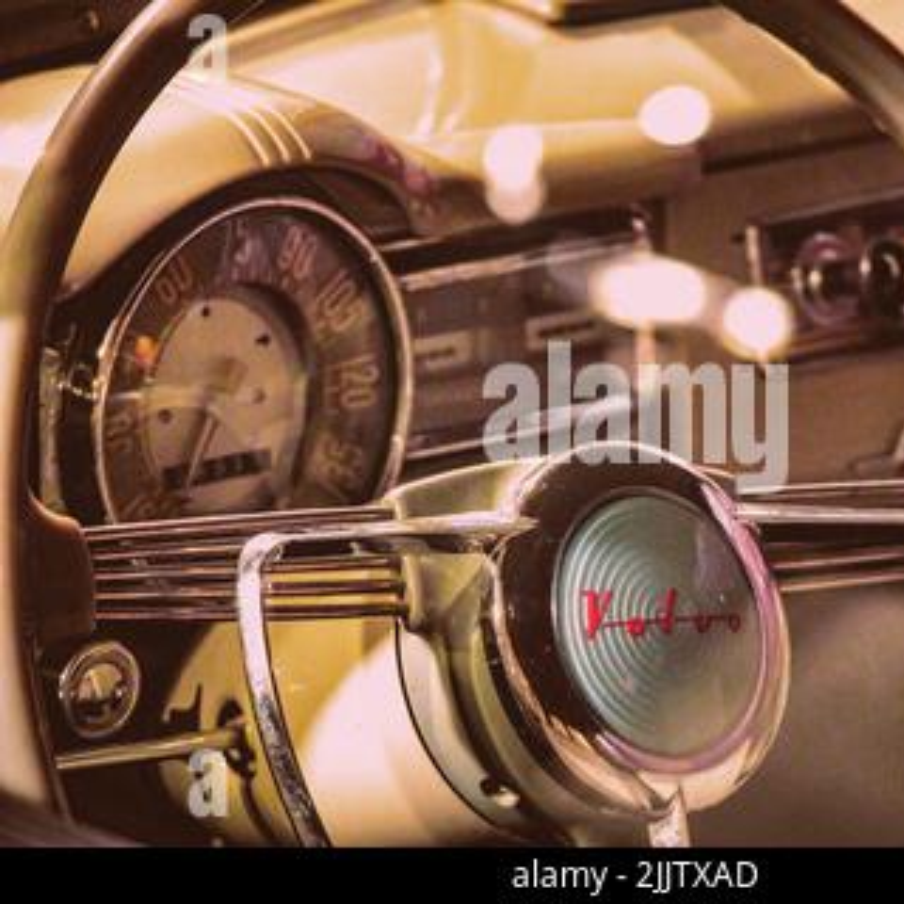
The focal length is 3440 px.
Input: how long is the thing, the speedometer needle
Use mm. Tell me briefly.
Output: around 49 mm
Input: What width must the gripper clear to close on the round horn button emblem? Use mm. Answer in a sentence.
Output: I'd say 88 mm.
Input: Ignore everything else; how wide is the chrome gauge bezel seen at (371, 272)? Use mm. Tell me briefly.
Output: Looks like 114 mm.
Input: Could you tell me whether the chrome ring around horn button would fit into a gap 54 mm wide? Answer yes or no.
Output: No
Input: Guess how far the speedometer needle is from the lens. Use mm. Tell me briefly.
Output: 1183 mm, roughly.
